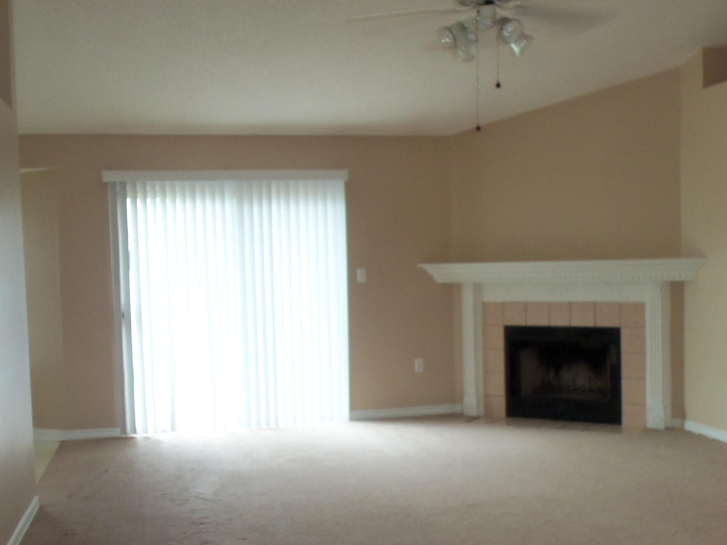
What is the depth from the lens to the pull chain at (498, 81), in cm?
419.0
